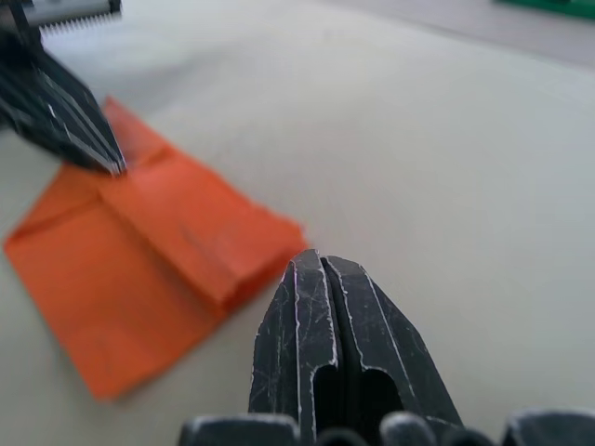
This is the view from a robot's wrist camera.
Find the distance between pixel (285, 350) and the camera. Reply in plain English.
Along the camera's viewing axis, pixel (285, 350) is 0.061 meters out.
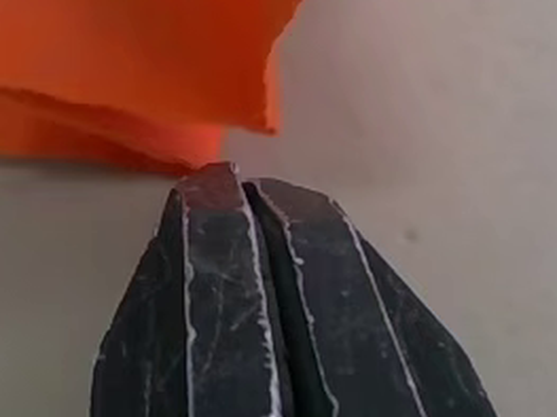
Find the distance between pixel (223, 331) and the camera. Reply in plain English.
Along the camera's viewing axis, pixel (223, 331) is 0.066 meters out.
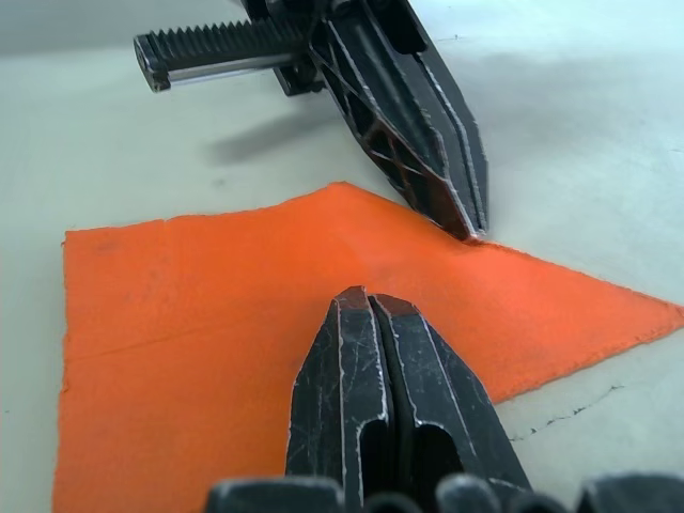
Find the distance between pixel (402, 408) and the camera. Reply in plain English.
Along the camera's viewing axis, pixel (402, 408) is 0.061 meters out.
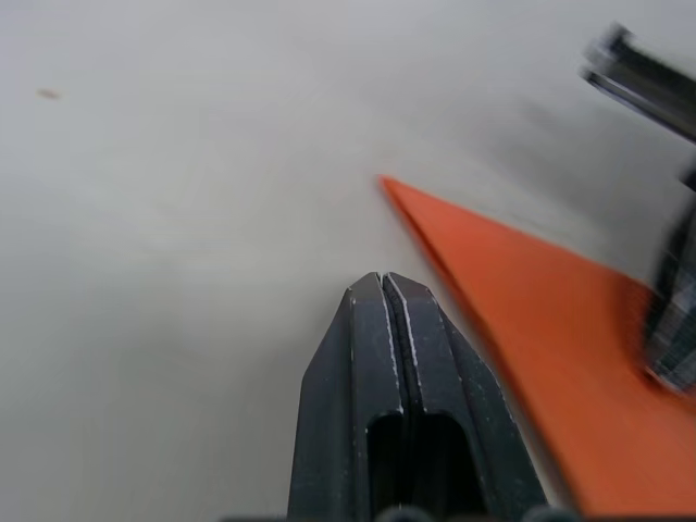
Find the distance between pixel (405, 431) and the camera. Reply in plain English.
Along the camera's viewing axis, pixel (405, 431) is 0.059 meters out.
